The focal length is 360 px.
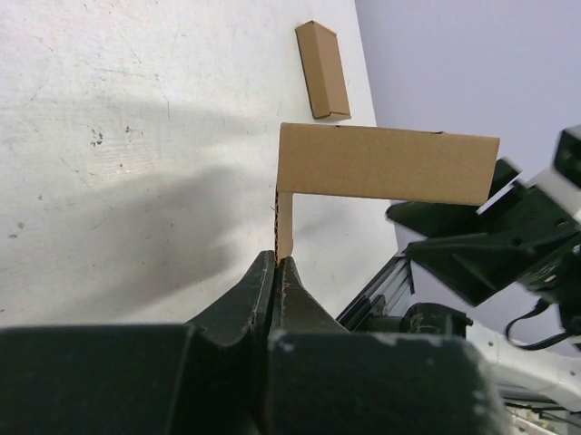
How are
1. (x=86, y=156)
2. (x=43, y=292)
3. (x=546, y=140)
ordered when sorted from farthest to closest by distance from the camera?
(x=546, y=140)
(x=86, y=156)
(x=43, y=292)

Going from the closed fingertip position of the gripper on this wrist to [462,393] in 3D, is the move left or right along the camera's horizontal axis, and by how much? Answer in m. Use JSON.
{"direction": "right", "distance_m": 0.020}

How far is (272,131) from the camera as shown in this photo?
42.5 cm

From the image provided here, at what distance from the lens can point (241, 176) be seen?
367 mm

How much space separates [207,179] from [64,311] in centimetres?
15.8

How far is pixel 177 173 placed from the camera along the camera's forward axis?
0.976 ft

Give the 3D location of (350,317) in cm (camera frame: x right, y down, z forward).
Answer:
(9.6, 14.9, 55.1)

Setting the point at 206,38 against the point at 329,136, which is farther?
the point at 206,38

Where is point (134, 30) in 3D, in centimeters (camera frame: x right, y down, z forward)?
(-12.0, -14.9, 27.5)

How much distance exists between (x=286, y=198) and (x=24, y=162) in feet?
0.541

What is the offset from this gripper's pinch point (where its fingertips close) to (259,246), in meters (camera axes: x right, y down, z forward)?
(-0.026, 0.009, 0.231)

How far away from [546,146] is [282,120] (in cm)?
53.7

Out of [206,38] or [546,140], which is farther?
[546,140]

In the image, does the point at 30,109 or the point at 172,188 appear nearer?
the point at 30,109

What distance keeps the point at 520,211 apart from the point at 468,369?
32.3 cm

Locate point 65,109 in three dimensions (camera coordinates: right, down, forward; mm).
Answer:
(-143, -72, 226)

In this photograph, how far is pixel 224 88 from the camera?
0.359 m

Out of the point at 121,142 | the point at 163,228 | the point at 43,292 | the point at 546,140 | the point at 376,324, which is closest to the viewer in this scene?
the point at 43,292

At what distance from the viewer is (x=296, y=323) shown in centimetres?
7.8

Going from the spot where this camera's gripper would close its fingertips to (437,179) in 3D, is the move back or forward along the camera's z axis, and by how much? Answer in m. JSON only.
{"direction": "back", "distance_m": 0.026}

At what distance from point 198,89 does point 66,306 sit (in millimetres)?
214

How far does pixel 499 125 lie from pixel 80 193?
2.424 ft

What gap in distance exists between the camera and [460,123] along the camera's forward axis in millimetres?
728

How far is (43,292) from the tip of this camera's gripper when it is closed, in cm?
15.0

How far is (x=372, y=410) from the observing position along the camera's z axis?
29mm

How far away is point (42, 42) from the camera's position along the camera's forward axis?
21.8cm

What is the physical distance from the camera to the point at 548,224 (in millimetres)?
267
